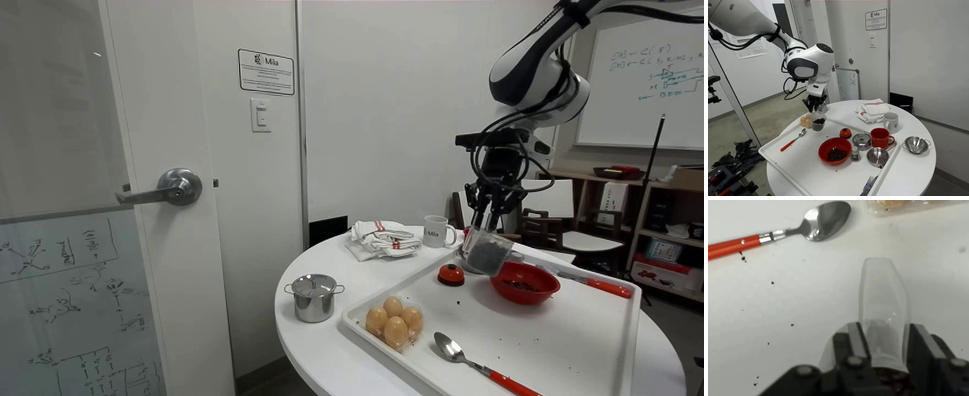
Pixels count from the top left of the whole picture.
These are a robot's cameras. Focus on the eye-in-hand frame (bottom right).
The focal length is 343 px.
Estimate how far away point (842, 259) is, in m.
0.38
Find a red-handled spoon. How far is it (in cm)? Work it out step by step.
Pixel: (750, 241)
Opposite edges: (720, 257), (850, 213)
Apparent size = √((850 − 720)² + (257 − 213)²) = 137 px
True size ≈ 15.7 cm
Distance = focal length × true size ÷ apparent size = 343 × 15.7 ÷ 137 = 39.3 cm
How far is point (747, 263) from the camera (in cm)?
39.4
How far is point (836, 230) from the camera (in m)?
0.38
